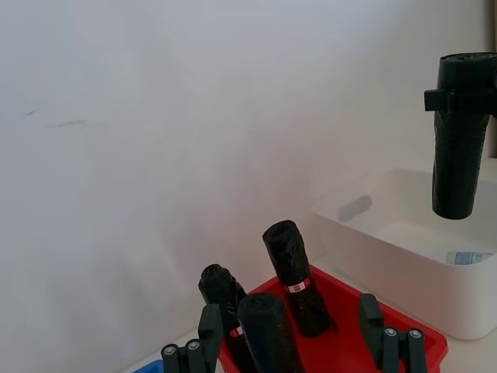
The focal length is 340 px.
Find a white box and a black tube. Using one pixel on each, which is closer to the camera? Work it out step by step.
White box: pixel (366, 238), depth: about 45.2 cm
Black tube: pixel (263, 317), depth: about 27.3 cm
Compare the depths: 27.3 < 45.2
Closer to the camera: black tube
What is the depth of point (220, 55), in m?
0.495
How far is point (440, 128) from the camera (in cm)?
30.9
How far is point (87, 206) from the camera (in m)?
0.440
